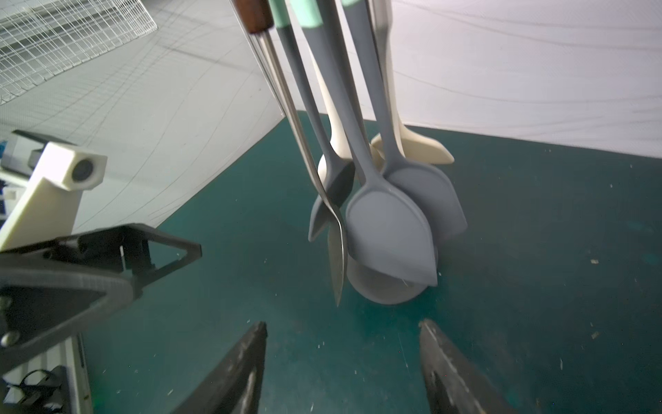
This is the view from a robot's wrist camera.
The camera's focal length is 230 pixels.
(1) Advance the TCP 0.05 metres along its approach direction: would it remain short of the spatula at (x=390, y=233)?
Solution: yes
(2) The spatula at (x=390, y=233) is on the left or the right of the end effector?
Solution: right
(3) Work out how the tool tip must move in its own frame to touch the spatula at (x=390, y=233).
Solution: 0.048 metres right, then 0.037 metres down, then 0.125 metres forward
